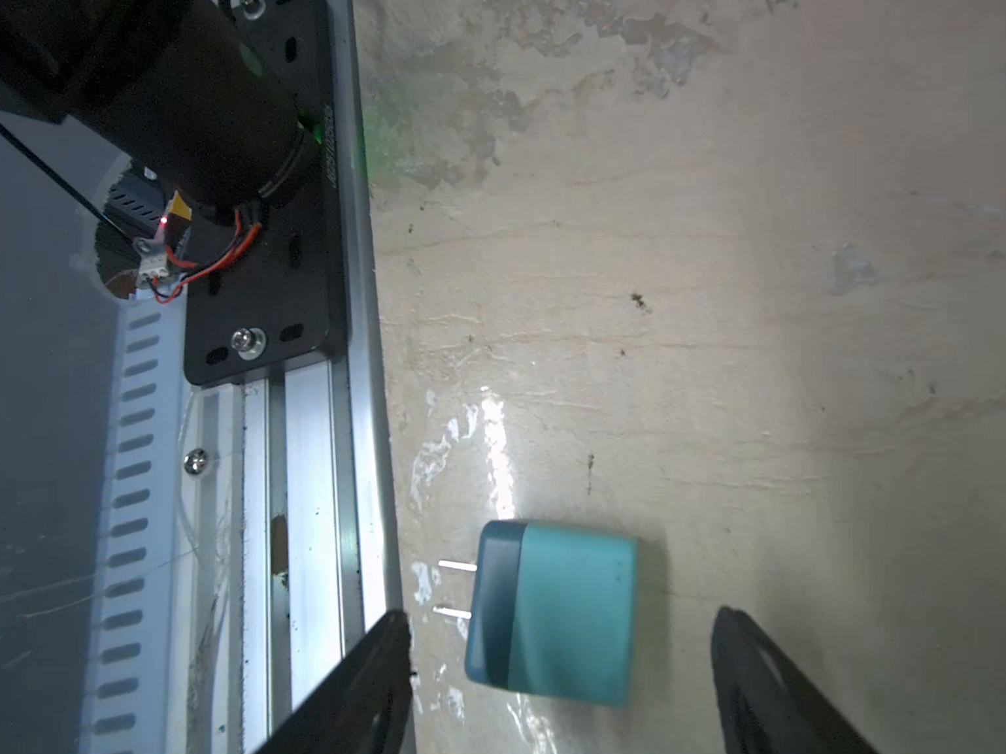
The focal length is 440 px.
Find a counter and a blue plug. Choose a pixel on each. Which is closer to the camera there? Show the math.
Counter: at (827, 340), depth ≈ 14.6 cm
Blue plug: at (555, 611), depth ≈ 12.0 cm
Depths: 12.0 < 14.6
Closer: blue plug
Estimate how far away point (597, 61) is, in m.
0.194
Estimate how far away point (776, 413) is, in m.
0.144
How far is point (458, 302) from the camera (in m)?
0.180
